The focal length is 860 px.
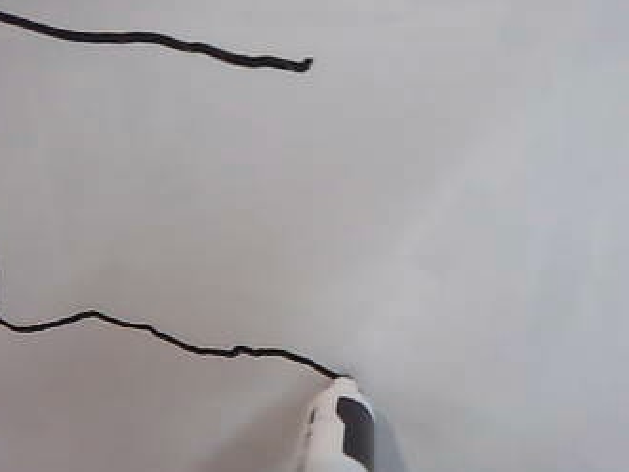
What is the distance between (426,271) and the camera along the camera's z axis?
179 millimetres

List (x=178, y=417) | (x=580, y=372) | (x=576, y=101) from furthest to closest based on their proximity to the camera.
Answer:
1. (x=178, y=417)
2. (x=580, y=372)
3. (x=576, y=101)

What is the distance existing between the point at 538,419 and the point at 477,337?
0.97 inches

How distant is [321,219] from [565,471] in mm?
80

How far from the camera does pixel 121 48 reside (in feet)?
0.583

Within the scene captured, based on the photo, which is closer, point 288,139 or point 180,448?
point 288,139

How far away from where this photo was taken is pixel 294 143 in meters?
0.174

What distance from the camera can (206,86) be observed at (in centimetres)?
17.5

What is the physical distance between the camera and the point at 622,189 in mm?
152

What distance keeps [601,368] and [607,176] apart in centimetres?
4.5

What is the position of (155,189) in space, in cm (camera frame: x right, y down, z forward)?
(-3.5, -1.0, 19.5)

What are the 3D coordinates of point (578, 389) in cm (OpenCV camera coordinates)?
(5.6, 3.2, 18.0)

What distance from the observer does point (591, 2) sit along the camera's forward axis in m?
0.136

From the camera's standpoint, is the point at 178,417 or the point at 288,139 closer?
the point at 288,139

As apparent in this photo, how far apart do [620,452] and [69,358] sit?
0.144m

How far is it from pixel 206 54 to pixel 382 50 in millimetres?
36

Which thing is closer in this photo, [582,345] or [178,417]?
[582,345]

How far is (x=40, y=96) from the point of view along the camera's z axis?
19.3 cm

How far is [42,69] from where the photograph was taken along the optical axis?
0.620 feet

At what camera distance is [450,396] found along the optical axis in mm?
195

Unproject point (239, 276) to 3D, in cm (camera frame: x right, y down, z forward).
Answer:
(-1.7, 0.9, 20.0)

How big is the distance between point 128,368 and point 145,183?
0.201 feet

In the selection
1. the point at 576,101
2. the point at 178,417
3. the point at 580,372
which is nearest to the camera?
the point at 576,101
